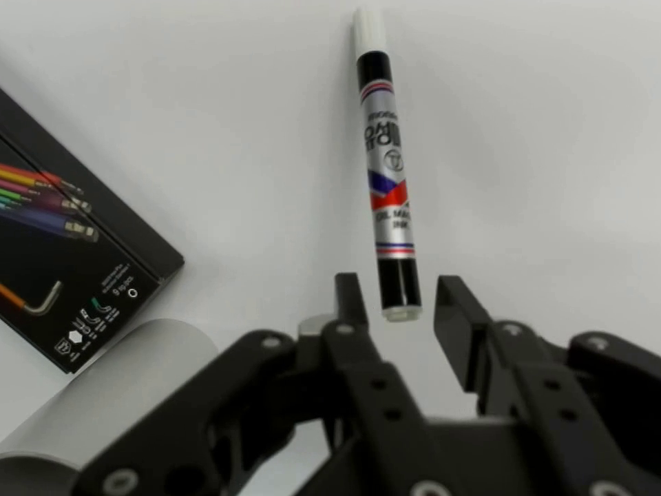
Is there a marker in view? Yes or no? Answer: Yes.
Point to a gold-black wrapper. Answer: I can't spot any gold-black wrapper.
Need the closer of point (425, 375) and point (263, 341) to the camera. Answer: Point (263, 341).
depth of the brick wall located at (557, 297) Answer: No brick wall in view, so I can't say.
